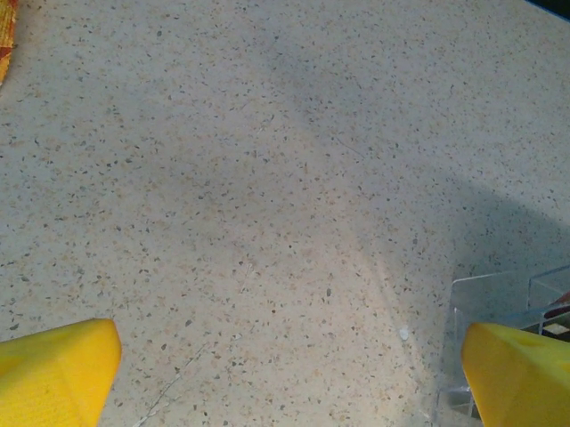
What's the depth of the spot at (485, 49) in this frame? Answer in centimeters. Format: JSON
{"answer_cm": 37.1}
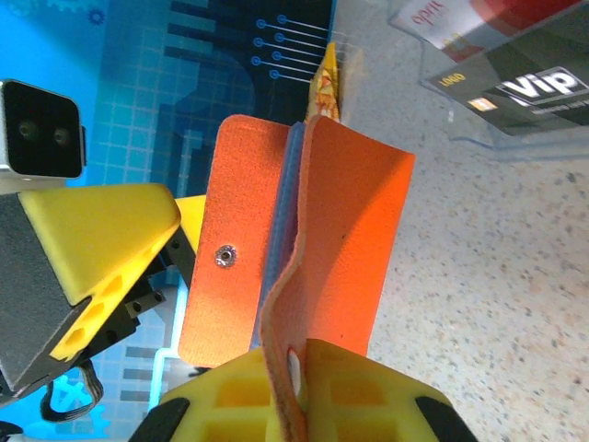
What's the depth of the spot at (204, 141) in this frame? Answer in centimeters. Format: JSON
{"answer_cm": 69.5}
